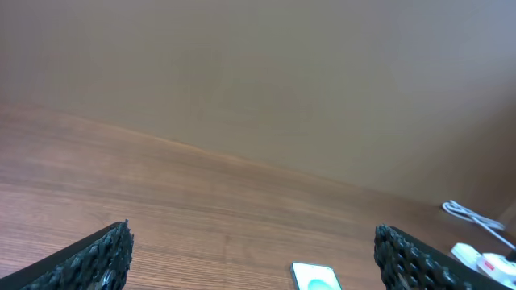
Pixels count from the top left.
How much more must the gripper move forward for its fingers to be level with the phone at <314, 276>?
About 7 in.
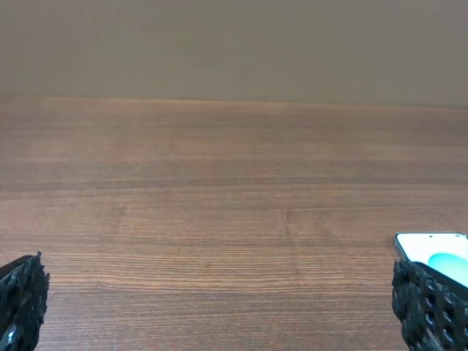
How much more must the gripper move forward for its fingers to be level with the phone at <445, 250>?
About 7 in.
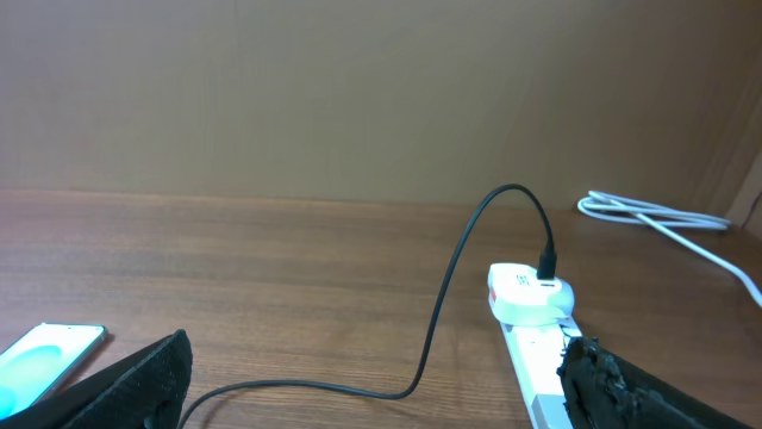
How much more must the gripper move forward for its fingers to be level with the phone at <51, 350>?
About 7 in.
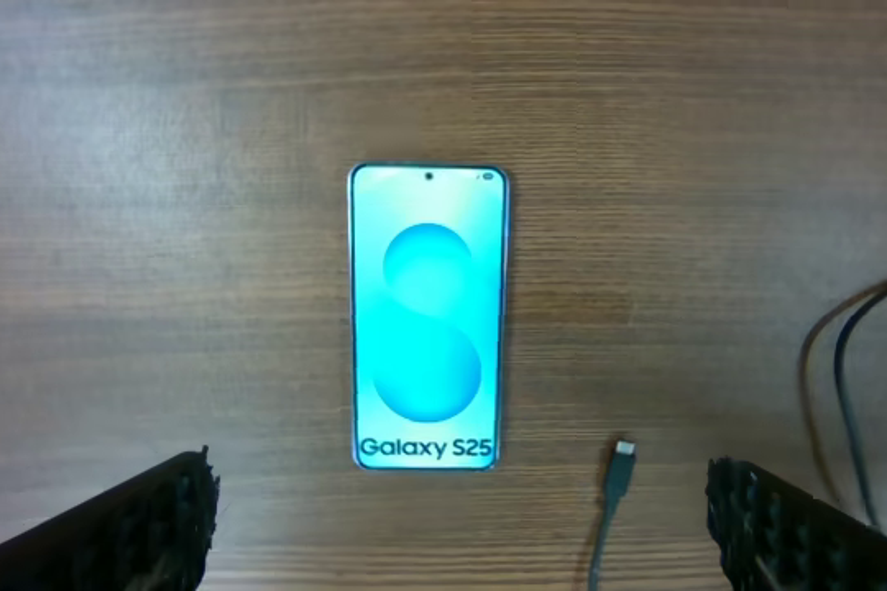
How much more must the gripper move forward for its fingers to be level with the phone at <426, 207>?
About 6 in.
